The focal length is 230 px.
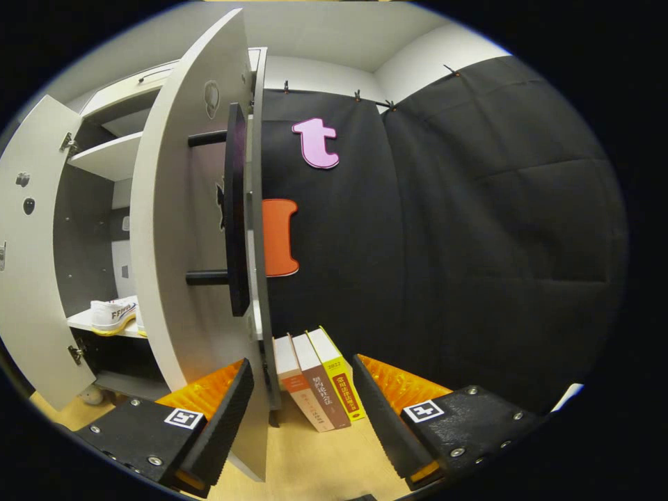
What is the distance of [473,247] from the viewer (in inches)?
26.64

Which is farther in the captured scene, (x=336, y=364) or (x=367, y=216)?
(x=367, y=216)

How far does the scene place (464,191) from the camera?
704 millimetres

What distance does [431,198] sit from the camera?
0.828 meters

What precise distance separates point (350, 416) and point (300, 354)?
0.846ft

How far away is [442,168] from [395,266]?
50.4 centimetres

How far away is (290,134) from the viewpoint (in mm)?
814

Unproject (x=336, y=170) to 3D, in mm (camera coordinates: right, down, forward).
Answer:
(20, -372, 868)

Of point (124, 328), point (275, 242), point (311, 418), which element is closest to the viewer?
point (124, 328)

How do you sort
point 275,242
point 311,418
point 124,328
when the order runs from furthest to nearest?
point 275,242
point 311,418
point 124,328

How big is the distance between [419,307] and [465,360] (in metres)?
0.328

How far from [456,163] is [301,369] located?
911mm

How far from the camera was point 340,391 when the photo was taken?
37.4cm

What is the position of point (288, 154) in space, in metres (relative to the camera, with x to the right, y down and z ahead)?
(-0.170, -0.447, 0.813)

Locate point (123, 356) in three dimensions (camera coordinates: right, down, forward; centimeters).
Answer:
(-60.5, 36.5, 35.6)

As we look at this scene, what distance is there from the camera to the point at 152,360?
0.390 metres

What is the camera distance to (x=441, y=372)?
2.336 feet

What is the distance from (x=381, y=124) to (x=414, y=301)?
97.1cm

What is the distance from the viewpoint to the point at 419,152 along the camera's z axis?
866mm

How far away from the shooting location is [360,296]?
873mm

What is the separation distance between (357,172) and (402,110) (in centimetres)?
55.3

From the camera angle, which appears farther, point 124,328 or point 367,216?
point 367,216

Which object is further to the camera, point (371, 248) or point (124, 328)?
point (371, 248)
